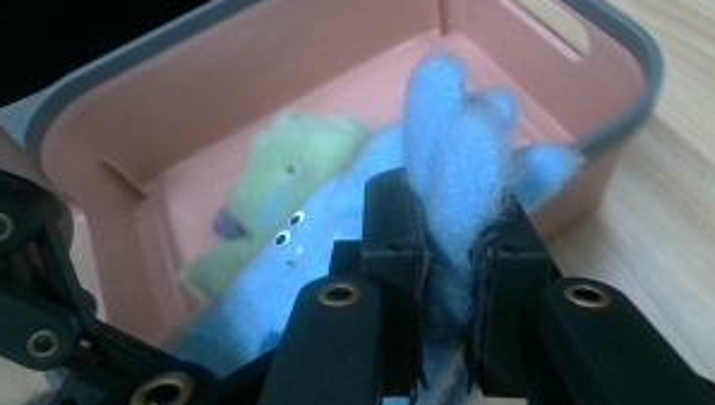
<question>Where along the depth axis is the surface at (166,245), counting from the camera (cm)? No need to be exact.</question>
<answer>32 centimeters.</answer>
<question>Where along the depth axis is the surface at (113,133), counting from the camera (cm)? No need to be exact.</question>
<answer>31 centimeters.</answer>
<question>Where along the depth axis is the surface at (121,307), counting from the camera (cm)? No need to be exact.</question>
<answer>26 centimeters.</answer>
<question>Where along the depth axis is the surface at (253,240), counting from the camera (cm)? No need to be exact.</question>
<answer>29 centimeters.</answer>
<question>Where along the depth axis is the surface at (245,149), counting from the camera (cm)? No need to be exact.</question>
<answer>34 centimeters.</answer>
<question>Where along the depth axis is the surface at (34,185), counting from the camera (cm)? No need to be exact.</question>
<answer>10 centimeters.</answer>
